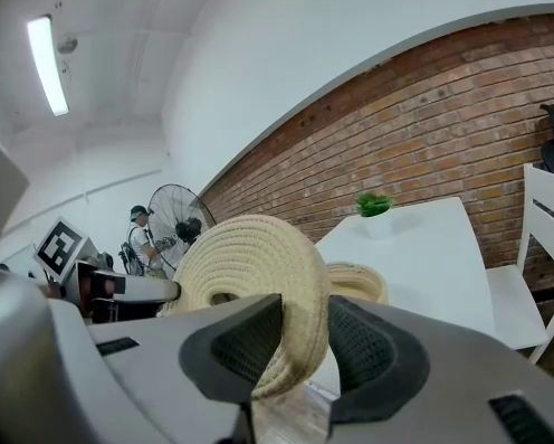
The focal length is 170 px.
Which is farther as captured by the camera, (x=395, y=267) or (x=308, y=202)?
(x=308, y=202)

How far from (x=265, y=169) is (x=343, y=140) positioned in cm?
68.2

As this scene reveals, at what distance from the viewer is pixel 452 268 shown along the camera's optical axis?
0.240 meters

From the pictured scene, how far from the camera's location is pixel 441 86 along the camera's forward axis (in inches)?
14.80

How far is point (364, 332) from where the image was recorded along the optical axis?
67mm

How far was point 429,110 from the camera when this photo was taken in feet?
1.505

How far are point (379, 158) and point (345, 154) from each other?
18.6 cm

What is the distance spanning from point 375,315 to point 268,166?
1308 millimetres

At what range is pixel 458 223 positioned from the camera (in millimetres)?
344

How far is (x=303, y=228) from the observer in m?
1.263

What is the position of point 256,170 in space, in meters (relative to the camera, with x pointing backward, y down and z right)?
(-1.402, -0.432, -0.181)

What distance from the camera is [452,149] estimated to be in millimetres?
449

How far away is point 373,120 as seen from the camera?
65.3 cm

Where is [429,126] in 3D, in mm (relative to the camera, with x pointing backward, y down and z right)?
(-488, -415, 643)

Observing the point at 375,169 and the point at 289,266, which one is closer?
the point at 289,266

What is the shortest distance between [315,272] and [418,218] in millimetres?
643

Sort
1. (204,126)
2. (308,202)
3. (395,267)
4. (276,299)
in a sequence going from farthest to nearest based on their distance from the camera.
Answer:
(204,126)
(308,202)
(395,267)
(276,299)

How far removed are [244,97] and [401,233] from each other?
1.258m

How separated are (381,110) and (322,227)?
79.0 centimetres

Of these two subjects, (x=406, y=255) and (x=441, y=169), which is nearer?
(x=406, y=255)

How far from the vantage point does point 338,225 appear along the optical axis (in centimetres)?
87.0

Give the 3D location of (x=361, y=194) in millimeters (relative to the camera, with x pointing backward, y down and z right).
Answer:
(-844, -154, 460)

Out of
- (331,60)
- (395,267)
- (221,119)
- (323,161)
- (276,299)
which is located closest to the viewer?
(276,299)
